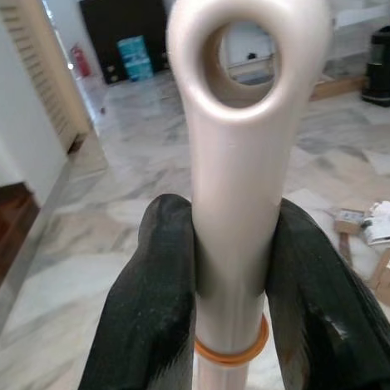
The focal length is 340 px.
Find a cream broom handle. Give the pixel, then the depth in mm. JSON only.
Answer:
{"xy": [235, 120], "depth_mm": 60}

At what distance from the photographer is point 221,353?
0.102 metres

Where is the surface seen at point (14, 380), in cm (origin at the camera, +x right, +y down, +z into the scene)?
(-50.4, 51.9, 95.6)

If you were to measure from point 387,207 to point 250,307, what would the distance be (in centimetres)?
127.1

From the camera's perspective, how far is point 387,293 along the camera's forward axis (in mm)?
904

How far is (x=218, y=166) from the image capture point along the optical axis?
0.066 meters

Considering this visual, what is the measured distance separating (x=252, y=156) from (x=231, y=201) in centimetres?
1.1

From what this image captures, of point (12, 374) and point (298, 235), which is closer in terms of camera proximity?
point (298, 235)

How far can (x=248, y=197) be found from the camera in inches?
2.70

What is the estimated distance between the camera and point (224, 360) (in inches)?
4.11

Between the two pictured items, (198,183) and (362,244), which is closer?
(198,183)

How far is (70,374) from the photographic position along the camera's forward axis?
36.85 inches

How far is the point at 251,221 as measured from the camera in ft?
0.237

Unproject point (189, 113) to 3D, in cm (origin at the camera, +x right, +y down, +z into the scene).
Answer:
(-0.1, -1.5, 6.4)

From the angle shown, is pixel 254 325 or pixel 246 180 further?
pixel 254 325

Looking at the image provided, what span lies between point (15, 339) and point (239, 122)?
1.267 meters

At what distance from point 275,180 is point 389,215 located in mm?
1202

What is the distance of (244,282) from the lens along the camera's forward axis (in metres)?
0.084
